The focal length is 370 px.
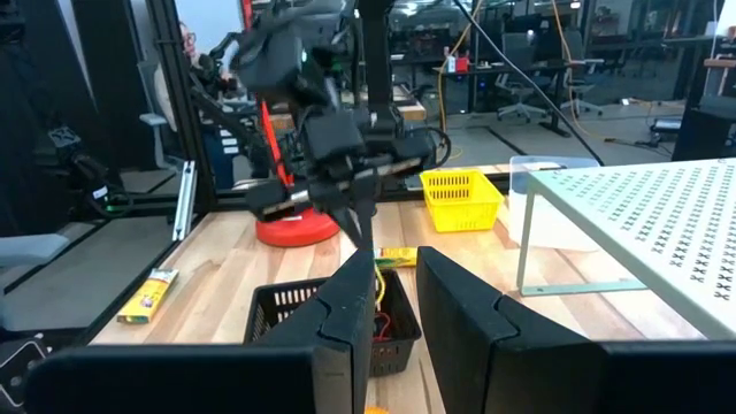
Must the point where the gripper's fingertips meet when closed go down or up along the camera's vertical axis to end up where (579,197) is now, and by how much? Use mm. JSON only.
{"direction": "up", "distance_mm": 25}

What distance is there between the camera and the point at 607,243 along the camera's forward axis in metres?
0.269

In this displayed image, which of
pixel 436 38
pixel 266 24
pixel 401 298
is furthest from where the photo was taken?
pixel 436 38

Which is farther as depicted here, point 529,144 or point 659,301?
point 529,144

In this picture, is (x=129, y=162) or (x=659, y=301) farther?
(x=129, y=162)

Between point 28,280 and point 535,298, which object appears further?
point 28,280

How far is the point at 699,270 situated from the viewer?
0.222 meters

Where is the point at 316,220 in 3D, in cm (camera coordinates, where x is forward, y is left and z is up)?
(61.8, 8.0, -2.6)

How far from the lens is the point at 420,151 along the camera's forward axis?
0.370m

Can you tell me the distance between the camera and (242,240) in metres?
0.619

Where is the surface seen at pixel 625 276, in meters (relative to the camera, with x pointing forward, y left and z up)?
(0.468, -0.326, -0.091)

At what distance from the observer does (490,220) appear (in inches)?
23.22

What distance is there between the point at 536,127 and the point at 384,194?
380.1cm

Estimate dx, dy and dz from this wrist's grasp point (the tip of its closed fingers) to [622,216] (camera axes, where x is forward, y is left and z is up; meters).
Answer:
(0.182, -0.191, 0.009)

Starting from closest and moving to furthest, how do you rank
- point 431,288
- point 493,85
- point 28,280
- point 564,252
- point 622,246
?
point 431,288 → point 622,246 → point 564,252 → point 28,280 → point 493,85

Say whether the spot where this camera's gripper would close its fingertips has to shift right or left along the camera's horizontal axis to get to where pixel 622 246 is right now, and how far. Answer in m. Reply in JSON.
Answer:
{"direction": "right", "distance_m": 0.165}

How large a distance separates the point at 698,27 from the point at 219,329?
491.2 centimetres

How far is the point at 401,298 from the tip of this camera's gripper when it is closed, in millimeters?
279

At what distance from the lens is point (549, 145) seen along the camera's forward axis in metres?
3.331

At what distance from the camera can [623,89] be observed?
3.931 metres

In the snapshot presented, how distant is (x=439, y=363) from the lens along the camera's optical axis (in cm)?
8.8

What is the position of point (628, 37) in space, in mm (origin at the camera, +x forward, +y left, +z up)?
(3744, -2653, 1687)

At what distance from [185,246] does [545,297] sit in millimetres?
538

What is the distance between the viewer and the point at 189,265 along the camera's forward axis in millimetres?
558

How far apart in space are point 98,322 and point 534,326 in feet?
1.725

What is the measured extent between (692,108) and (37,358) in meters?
3.847

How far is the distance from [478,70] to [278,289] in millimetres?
3606
